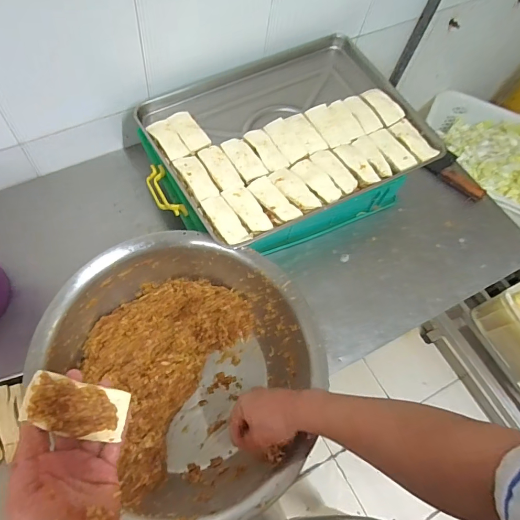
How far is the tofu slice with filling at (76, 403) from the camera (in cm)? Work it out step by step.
Edge pixels: (23, 397), (126, 423)
Real span ≈ 11.3 cm
Apparent span = √((126 − 23)² + (423 − 397)²) = 106 px
Focal length ≈ 390 px
Distance = focal length × real span ÷ apparent span = 390 × 11.3 ÷ 106 = 41.6 cm
